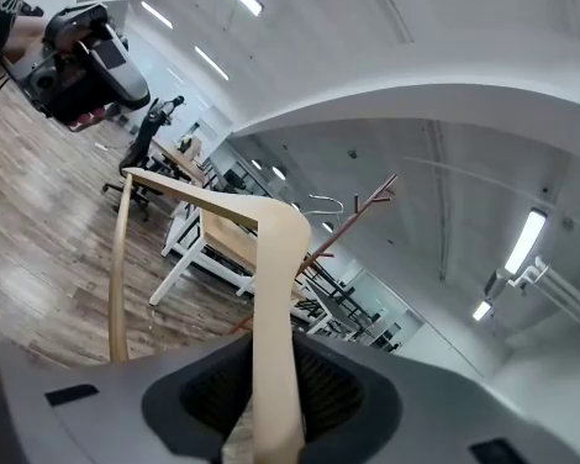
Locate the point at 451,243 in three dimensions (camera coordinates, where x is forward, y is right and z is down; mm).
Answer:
(3282, 3392, 217)

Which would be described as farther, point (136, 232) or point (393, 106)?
point (136, 232)

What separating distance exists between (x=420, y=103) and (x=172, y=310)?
2.18 metres

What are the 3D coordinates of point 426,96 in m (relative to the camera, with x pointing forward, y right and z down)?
(0.747, 0.722, -0.710)

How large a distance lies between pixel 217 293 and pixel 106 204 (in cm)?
160.1

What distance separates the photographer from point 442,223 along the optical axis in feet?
10.20

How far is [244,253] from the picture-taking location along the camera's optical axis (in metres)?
1.39

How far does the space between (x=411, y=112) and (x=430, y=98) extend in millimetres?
168

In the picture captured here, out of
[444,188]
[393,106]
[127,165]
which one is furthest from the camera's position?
[444,188]

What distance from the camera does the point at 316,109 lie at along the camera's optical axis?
1615 mm

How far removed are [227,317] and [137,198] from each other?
1760mm

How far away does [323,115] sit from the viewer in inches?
63.52

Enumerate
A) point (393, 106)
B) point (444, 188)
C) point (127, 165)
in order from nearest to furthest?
point (393, 106) < point (127, 165) < point (444, 188)

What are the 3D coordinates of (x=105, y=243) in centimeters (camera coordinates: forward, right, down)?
(114.1, -152.5, 8.4)

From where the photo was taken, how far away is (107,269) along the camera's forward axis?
3.308 feet

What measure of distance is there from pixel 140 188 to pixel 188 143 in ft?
6.83

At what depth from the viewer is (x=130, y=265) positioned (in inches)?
47.52

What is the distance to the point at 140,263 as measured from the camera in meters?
1.33

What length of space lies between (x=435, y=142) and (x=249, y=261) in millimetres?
2740

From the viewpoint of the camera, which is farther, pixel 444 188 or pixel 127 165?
pixel 444 188

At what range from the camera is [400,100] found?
0.89 meters

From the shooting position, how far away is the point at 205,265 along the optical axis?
2158 mm

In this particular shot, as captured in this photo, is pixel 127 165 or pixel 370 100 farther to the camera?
pixel 127 165
